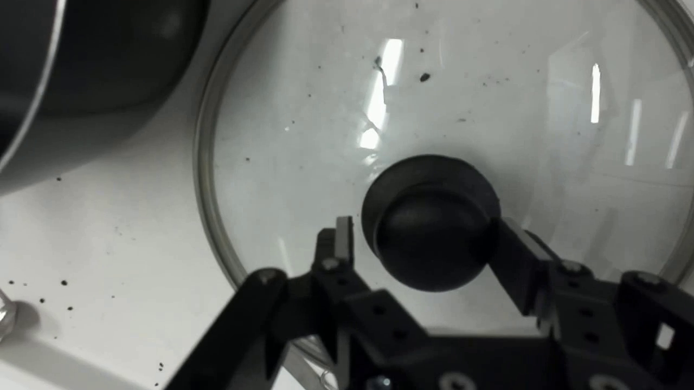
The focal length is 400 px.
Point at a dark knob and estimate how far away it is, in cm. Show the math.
Position in the image: (431, 265)
Edge pixels: (412, 288), (445, 156)
Size in pixels = √((445 - 412)² + (288 - 156)²) = 136 px
Physical size ≈ 5.8 cm
Depth = focal length × physical size / size in pixels = 400 × 5.8 / 136 = 17.1 cm
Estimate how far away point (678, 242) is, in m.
0.194
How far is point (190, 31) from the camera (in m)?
0.175
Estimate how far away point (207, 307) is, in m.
0.260
